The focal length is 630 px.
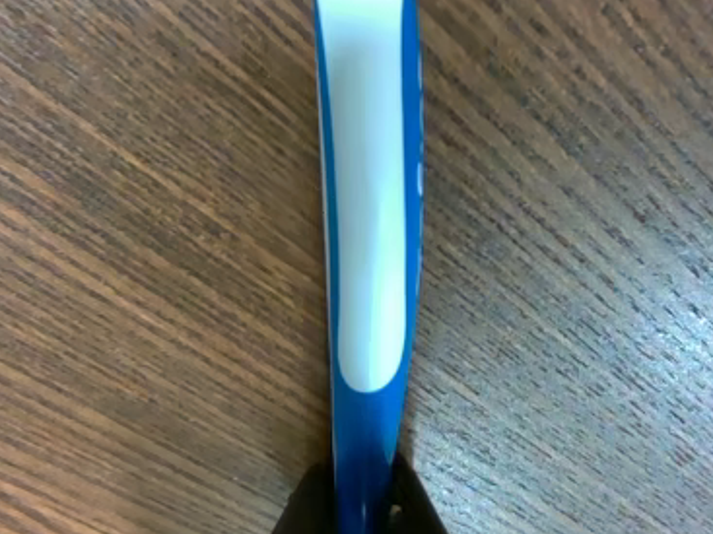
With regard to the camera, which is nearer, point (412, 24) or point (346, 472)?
point (412, 24)

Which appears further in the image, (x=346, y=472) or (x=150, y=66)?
(x=346, y=472)

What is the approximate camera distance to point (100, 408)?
0.289 feet

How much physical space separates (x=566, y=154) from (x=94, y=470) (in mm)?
80

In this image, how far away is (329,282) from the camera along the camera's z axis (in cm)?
7.7

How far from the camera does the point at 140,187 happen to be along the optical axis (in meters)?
0.072

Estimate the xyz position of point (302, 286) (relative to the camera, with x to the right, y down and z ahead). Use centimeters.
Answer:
(-0.7, 0.2, 7.9)

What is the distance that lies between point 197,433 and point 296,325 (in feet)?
0.079

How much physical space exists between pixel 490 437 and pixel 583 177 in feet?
0.133

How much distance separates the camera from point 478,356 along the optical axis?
0.277 ft

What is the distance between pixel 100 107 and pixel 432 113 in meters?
0.036

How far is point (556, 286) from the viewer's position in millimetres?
79

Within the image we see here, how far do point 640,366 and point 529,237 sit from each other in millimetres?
27

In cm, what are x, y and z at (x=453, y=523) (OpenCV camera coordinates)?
(1.6, 4.1, 10.0)

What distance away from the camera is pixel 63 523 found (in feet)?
0.326

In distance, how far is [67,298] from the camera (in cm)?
7.9

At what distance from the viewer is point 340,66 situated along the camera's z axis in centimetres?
6.4

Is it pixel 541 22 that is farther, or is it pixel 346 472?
pixel 346 472

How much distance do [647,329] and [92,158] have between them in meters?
0.072

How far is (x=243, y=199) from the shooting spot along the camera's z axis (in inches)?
2.87

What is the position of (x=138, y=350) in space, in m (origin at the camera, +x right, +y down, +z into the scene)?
(-0.029, 0.011, 0.083)
